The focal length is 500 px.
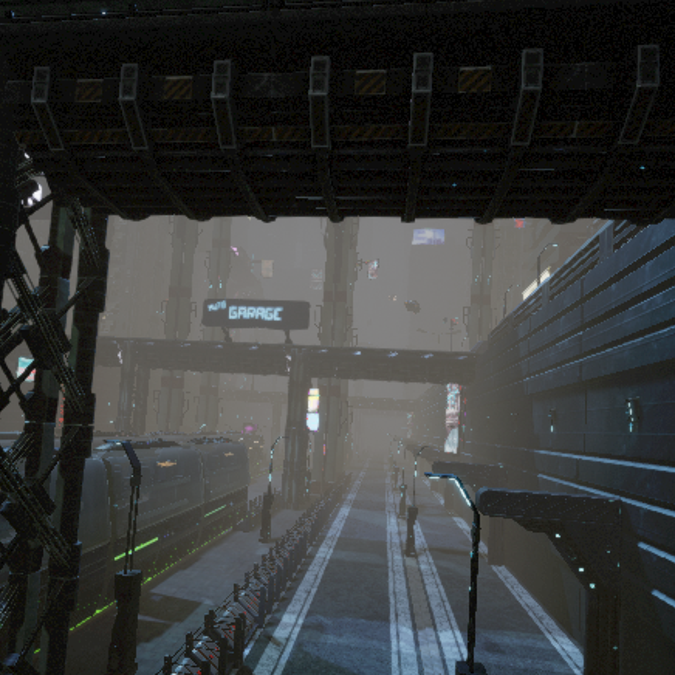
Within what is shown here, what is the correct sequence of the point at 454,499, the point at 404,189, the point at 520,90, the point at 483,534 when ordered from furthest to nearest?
the point at 454,499 > the point at 483,534 > the point at 404,189 > the point at 520,90

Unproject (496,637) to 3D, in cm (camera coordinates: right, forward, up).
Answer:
(507, 1503, -961)

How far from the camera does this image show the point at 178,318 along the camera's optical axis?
1932 inches

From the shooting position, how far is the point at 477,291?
189 feet

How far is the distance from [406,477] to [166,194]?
6396 centimetres

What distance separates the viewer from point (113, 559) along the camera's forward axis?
1520cm

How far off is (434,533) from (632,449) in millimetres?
20073

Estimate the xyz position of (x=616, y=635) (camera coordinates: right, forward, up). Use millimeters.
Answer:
(7111, 12112, -7630)

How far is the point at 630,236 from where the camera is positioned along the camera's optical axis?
15615 mm

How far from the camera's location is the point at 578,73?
6.75 metres

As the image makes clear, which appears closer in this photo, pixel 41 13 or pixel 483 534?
pixel 41 13

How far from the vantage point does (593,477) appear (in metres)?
14.7

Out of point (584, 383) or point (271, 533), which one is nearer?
point (584, 383)

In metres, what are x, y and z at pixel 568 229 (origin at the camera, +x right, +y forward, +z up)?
(25.19, 57.01, 11.30)

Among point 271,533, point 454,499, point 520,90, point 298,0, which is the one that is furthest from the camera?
point 454,499

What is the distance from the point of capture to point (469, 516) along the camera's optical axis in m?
34.7

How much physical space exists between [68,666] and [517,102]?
14.9 meters

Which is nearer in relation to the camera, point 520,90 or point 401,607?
point 520,90

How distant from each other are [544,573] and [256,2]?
20029 millimetres

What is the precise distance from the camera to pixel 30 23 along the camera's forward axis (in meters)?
7.39

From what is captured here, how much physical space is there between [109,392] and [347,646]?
2074 inches

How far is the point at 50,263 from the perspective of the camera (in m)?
10.2

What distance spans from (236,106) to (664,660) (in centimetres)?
1398
